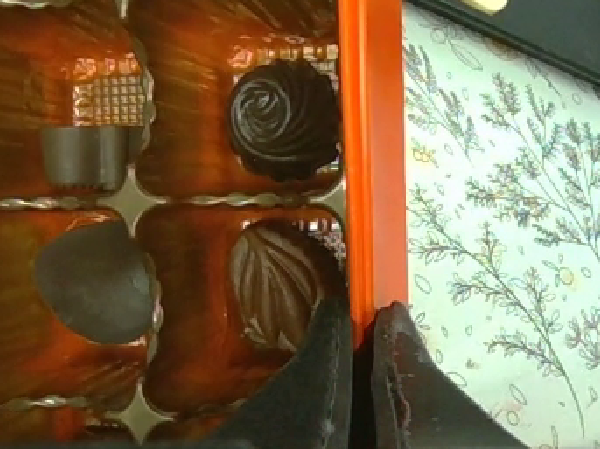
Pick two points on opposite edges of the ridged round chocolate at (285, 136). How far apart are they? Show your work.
Physical size ≈ 2.7 cm
Endpoints: (285, 62), (285, 180)
Apparent size = 180 − 62 = 118 px
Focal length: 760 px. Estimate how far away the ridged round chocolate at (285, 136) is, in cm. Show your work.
Depth = focal length × physical size ÷ apparent size = 760 × 2.7 ÷ 118 = 17.4 cm
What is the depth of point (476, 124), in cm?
39.6
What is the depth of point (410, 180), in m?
0.367
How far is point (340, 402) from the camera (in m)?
0.094
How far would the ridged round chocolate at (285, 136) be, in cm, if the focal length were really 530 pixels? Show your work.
Depth = focal length × physical size ÷ apparent size = 530 × 2.7 ÷ 118 = 12.1 cm
